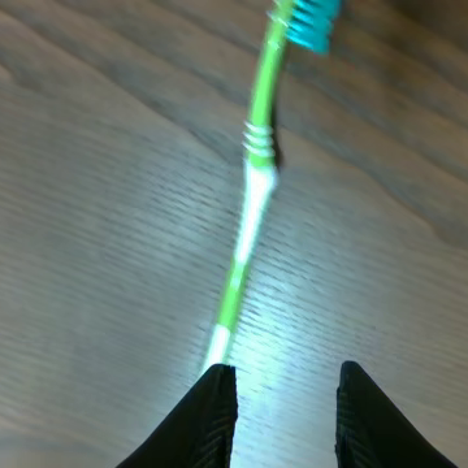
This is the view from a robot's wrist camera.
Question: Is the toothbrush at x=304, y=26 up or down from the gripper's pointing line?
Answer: up

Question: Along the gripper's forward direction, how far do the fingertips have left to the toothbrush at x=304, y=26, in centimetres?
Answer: 6.6

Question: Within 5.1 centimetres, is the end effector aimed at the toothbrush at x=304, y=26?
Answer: No

